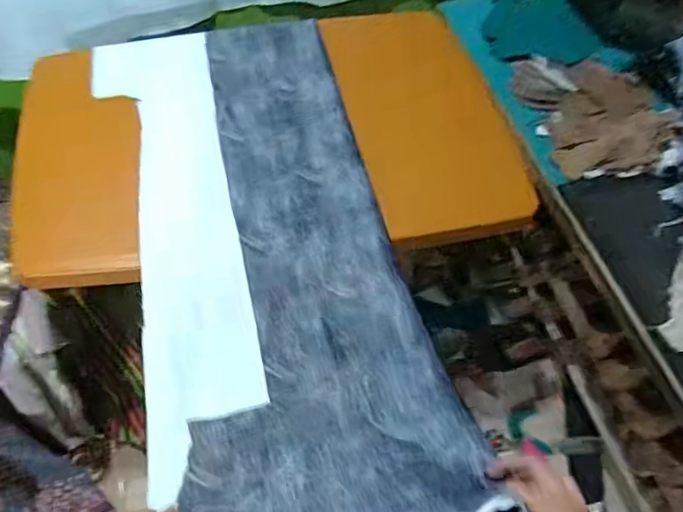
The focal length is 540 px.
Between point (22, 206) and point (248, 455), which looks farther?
point (22, 206)

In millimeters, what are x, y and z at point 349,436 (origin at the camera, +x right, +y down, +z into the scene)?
(3, 181, 541)

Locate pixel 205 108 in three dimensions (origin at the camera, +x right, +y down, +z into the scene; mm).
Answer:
(-227, -241, 856)

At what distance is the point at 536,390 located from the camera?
4.822 ft

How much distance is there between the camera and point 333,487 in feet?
1.632

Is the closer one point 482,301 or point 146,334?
point 146,334

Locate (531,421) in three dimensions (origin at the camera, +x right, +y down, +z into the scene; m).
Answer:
(0.455, 0.418, 1.457)

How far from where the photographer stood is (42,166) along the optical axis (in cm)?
70.8

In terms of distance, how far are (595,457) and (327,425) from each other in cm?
103.1

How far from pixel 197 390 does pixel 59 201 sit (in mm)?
375

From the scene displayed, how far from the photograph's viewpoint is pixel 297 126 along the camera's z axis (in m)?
0.848

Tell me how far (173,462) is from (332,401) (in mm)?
178

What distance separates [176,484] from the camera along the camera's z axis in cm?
50.2

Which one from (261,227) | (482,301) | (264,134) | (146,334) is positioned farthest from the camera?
(482,301)

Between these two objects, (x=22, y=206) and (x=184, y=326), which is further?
(x=22, y=206)

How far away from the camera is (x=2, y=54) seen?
96.1 cm

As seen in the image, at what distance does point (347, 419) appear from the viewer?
1.830 feet

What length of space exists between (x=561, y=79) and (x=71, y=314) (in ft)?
3.585

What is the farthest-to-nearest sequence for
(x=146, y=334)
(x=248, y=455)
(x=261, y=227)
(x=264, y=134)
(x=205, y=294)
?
1. (x=264, y=134)
2. (x=261, y=227)
3. (x=205, y=294)
4. (x=146, y=334)
5. (x=248, y=455)

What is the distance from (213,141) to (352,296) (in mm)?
337

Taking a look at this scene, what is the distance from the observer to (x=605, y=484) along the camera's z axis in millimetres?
1331

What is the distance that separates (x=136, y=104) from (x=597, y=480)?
1287mm

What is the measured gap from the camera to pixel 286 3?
1188mm
